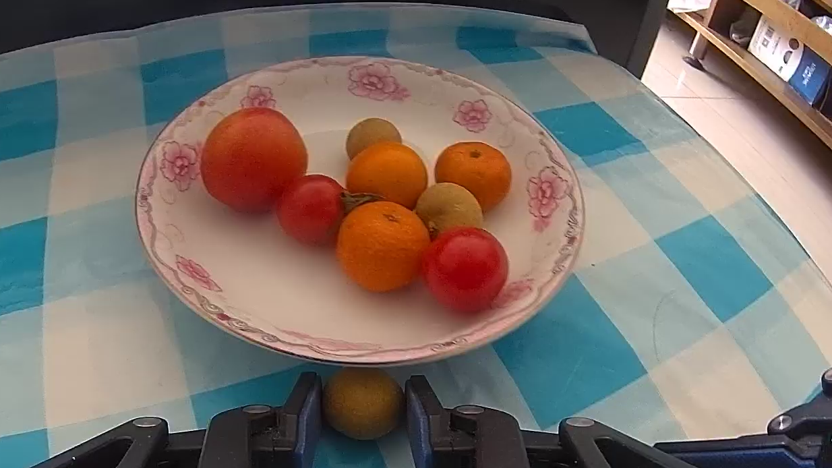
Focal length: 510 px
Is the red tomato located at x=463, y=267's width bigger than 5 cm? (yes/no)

No

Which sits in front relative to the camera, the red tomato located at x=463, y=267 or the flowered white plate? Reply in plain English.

The red tomato is the nearer one.

